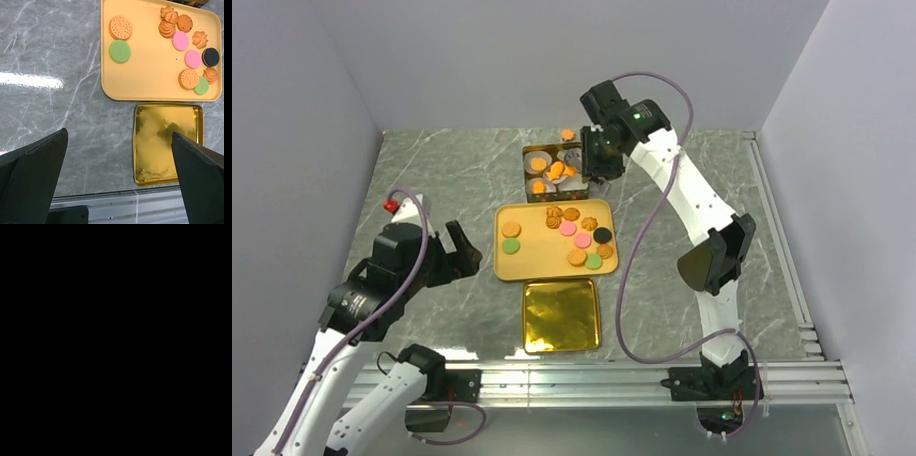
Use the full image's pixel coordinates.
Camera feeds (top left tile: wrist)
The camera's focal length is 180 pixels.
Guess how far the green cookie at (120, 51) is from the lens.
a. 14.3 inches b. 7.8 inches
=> a
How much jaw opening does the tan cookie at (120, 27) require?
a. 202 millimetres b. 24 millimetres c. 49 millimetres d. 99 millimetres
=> c
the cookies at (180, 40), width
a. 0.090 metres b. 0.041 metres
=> b
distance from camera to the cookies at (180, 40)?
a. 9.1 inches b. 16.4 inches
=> b
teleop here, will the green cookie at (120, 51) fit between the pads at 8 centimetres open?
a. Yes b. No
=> a
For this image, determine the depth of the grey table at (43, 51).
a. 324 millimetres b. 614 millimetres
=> a
